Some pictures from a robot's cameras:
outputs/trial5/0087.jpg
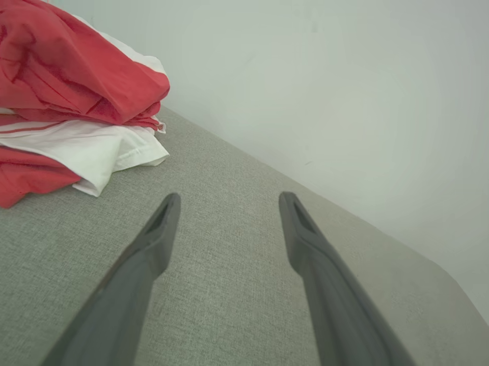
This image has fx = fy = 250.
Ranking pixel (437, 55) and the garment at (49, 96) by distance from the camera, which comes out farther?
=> pixel (437, 55)
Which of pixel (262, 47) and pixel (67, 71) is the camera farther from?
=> pixel (262, 47)
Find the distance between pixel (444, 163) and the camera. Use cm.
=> 67.0
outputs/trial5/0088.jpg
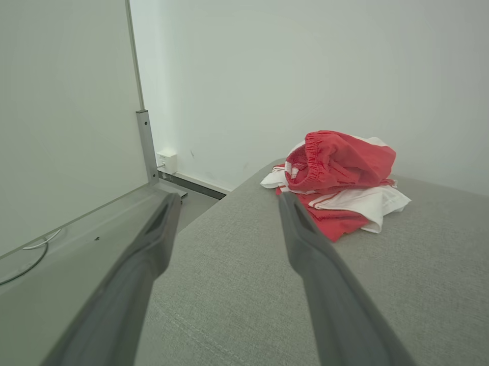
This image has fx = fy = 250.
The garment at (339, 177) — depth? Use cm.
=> 35.6
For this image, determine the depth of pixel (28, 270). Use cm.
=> 70.0
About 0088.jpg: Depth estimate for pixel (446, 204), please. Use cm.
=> 39.7
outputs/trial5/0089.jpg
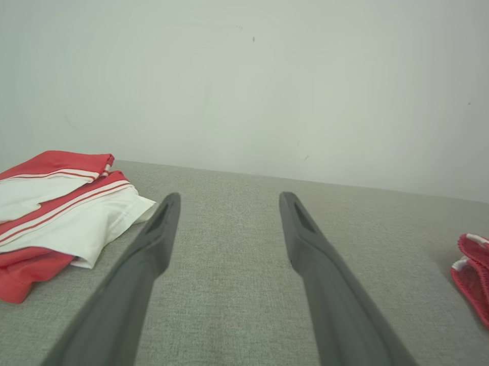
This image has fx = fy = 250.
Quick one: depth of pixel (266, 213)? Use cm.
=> 34.6
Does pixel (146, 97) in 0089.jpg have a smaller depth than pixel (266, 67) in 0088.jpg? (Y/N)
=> Y
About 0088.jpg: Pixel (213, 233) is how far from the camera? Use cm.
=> 35.8
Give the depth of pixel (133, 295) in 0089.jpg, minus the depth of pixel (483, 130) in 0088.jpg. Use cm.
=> -50.6
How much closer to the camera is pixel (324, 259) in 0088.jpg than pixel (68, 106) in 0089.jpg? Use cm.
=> 47.2
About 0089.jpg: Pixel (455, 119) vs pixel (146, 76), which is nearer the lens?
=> pixel (146, 76)
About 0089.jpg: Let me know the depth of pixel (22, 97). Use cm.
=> 52.5
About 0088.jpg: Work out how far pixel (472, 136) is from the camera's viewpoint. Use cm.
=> 58.3
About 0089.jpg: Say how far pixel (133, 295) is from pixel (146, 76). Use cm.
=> 57.9
